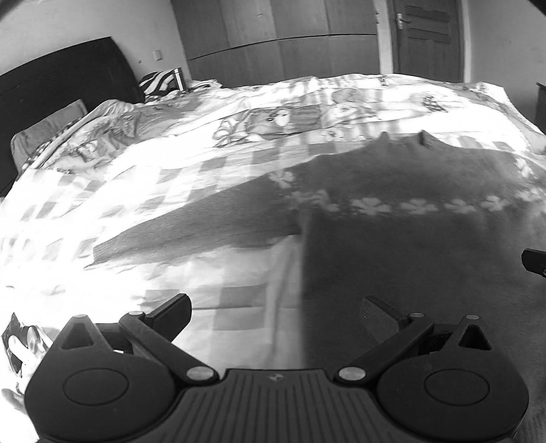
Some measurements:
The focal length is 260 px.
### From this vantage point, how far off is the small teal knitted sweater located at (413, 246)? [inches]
10.4 inches.

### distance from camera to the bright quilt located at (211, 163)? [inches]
20.6 inches.

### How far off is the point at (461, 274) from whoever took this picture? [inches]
8.7 inches.

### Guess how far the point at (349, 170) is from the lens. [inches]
15.4 inches.

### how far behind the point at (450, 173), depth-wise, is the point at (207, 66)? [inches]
62.3 inches.

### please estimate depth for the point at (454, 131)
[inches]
17.7 inches.

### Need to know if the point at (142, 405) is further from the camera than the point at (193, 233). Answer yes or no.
No.

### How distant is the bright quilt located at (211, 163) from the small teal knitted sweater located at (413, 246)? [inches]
16.3 inches.

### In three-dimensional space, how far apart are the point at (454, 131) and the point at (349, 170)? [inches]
12.5 inches.

